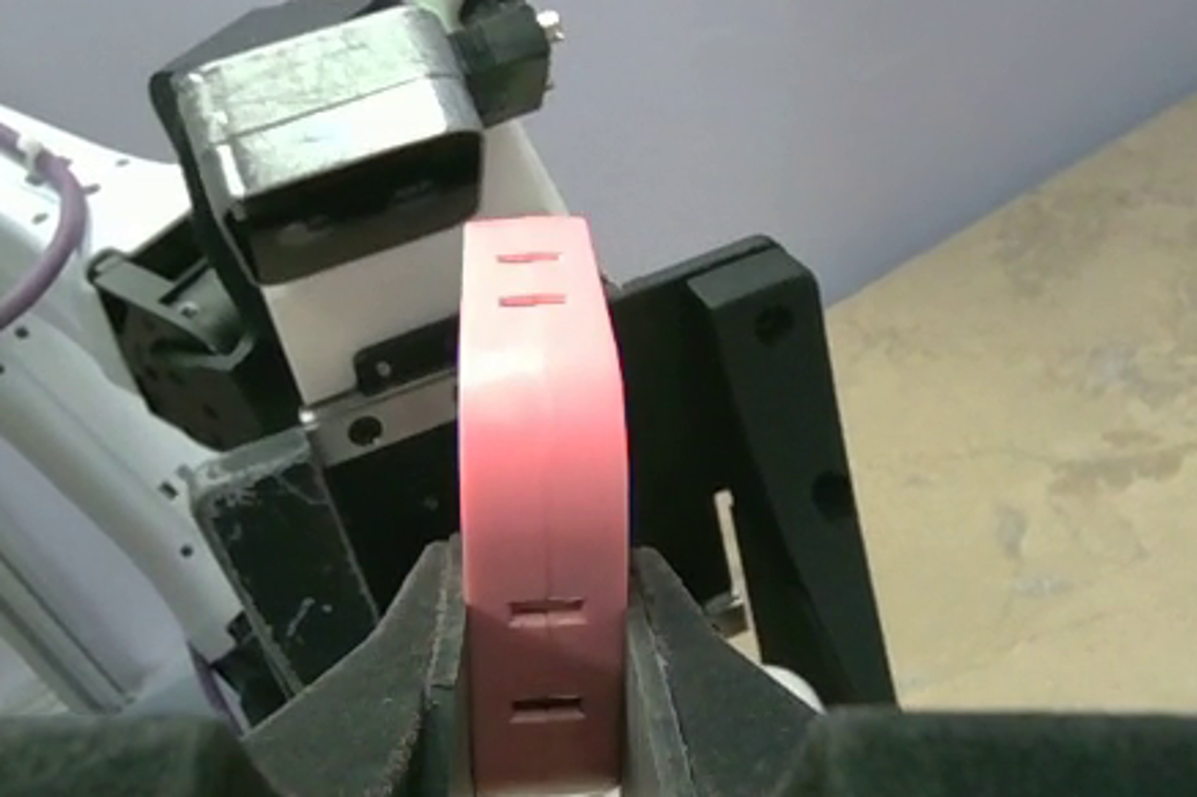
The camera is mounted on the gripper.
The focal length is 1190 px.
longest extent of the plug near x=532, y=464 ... 2.5 in
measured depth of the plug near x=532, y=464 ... 4.5 in
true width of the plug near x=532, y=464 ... 0.6 in
